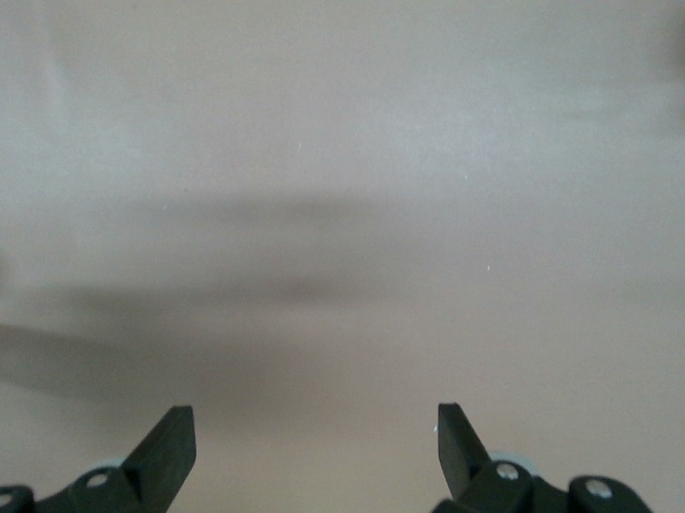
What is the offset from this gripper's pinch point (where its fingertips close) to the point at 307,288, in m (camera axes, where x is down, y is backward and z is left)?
(-0.023, -0.354, 0.036)

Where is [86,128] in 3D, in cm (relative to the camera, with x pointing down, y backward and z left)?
(-15.8, -50.0, 31.6)

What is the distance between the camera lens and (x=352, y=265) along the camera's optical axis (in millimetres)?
506

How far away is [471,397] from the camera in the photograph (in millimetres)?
529

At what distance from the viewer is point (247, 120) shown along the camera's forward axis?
0.479 meters

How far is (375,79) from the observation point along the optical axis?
0.455 m

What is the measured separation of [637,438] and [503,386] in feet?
0.596

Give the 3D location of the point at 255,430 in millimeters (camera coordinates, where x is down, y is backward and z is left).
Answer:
(239, -572, 125)

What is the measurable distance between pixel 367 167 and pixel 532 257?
0.219 meters

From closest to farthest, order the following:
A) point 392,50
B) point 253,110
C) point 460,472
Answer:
point 460,472
point 392,50
point 253,110

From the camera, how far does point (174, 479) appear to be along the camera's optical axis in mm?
132

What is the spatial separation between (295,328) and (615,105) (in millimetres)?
444

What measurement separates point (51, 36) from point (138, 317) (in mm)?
353

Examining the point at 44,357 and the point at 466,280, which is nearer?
the point at 466,280

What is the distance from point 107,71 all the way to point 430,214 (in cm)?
41.5

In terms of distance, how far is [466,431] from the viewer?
0.125 meters

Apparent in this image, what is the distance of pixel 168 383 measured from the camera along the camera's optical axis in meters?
0.569

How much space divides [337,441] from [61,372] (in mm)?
403

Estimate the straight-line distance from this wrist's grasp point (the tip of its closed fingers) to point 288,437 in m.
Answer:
0.453

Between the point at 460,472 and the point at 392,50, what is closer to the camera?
the point at 460,472

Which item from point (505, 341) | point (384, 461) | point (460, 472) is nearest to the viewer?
point (460, 472)

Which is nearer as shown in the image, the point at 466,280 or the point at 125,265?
the point at 466,280

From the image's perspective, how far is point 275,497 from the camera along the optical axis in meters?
0.595

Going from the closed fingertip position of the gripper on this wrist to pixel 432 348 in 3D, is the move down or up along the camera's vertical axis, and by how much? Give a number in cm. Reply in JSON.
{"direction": "down", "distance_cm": 5.4}

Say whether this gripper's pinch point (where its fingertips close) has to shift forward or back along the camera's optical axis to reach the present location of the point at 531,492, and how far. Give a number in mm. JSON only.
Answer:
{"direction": "back", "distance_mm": 66}

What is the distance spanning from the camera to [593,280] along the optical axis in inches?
18.91

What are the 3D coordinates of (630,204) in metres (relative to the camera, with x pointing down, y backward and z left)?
(-0.060, -0.457, -0.319)
